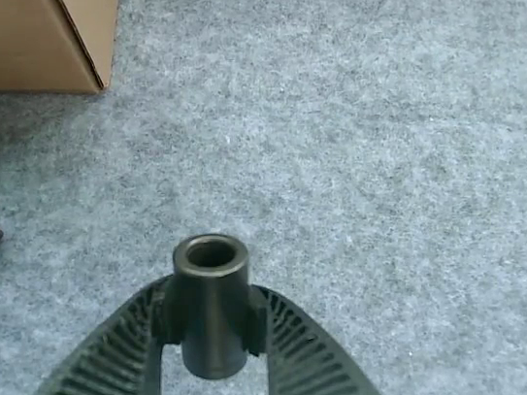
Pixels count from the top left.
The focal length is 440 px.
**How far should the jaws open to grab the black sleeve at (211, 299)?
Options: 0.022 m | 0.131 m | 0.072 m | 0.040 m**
0.022 m

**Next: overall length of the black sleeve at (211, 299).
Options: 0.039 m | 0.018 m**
0.039 m

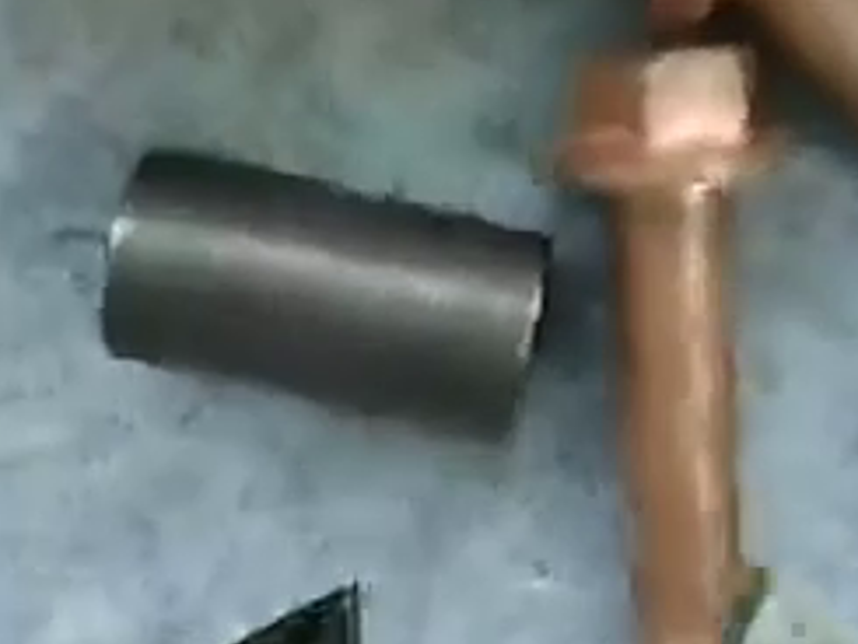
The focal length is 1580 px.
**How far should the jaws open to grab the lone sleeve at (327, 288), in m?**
0.016 m

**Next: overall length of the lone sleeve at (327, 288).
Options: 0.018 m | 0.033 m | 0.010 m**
0.033 m

